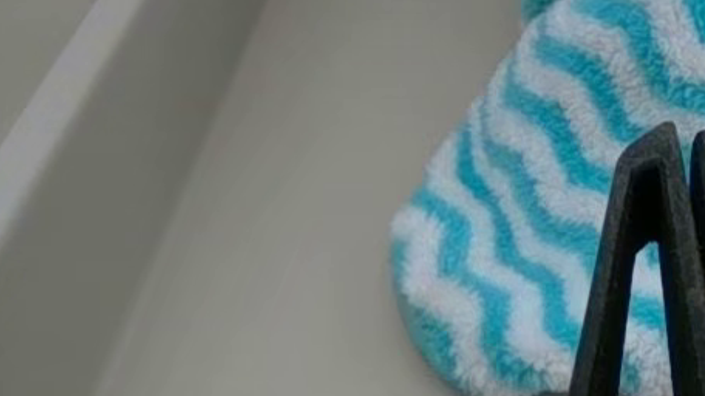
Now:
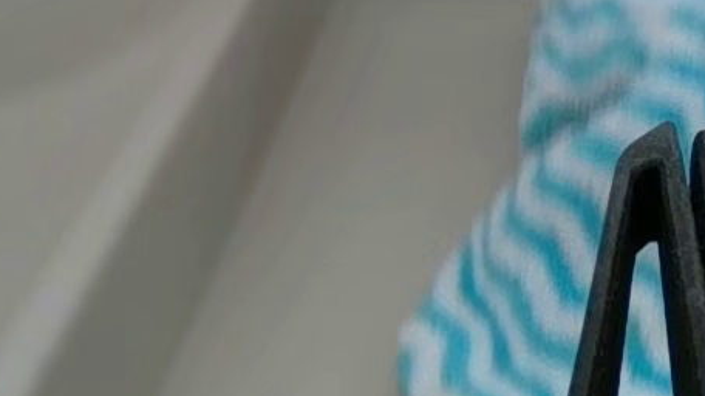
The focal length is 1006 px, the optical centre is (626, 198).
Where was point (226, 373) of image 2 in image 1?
[208, 272]
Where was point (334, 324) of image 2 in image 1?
[324, 217]
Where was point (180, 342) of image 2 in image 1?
[157, 240]
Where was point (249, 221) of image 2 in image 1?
[231, 112]
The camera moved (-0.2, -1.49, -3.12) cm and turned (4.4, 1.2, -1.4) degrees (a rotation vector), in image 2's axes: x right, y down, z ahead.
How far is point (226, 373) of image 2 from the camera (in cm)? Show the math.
Same point in image 1: (208, 272)
Lens distortion: small
With the camera's turn undone = (208, 272) rotated by (-4.4, -1.2, 1.4) degrees = (177, 341)
Parallax in x = 177 − 226 = -49 px
Pixels from centre = 177 − 626 = -449 px
Depth = (focal length × move right − pixels from centre × move ahead) ÷ parallax = (1006 × (-0.2) − (-449) × (-3.12)) ÷ (-49) = (-201.2 − 1400.88) ÷ (-49) = -1602.08 ÷ (-49) = 32.7 cm
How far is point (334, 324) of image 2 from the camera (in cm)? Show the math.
Same point in image 1: (324, 217)
Lens distortion: small
With the camera's turn undone = (324, 217) rotated by (-4.4, -1.2, 1.4) degrees = (298, 287)
Parallax in y = 287 − 324 = -37 px
Pixels from centre = 287 − 198 = 89 px
Depth = (focal length × move down − pixels from centre × move ahead) ÷ parallax = (1006 × (-1.49) − 89 × (-3.12)) ÷ (-37) = (-1498.94 − (-277.68)) ÷ (-37) = -1221.26 ÷ (-37) = 33.0 cm
